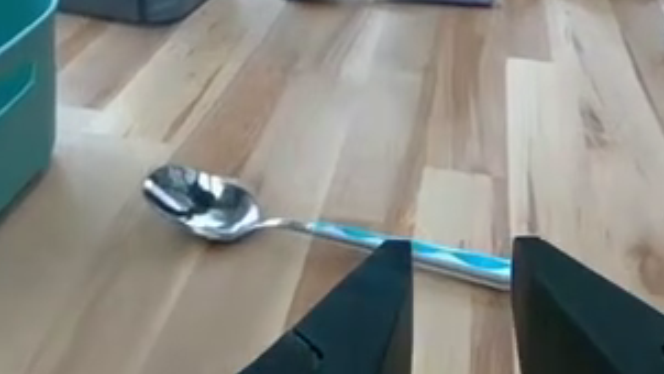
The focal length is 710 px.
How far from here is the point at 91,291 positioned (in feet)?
0.958

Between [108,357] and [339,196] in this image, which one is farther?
[339,196]

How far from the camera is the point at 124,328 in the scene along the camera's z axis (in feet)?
0.907

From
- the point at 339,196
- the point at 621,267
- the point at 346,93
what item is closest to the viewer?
the point at 621,267

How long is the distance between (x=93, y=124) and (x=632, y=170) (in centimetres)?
28.7

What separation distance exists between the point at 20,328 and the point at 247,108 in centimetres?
17.5

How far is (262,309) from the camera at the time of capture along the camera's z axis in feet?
0.935

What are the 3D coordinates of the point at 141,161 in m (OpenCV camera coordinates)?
(-0.093, -0.013, 0.364)

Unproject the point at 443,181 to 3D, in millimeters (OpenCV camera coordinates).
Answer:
(56, -3, 355)

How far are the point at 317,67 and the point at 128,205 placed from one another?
166 mm

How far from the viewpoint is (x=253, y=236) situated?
321 millimetres

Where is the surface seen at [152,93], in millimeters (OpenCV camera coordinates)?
(-101, -54, 417)

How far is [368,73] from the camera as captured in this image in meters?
0.446

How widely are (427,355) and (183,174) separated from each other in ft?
0.444

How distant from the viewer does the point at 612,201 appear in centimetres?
34.5

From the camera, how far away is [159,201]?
31.5 cm

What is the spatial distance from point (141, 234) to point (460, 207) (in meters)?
0.145

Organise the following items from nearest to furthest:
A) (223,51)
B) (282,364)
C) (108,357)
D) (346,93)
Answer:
(282,364) < (108,357) < (346,93) < (223,51)

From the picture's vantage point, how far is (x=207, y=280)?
297mm

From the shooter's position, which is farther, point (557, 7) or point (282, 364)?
point (557, 7)

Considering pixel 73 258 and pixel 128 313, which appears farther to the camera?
pixel 73 258

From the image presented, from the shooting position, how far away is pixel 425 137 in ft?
1.272
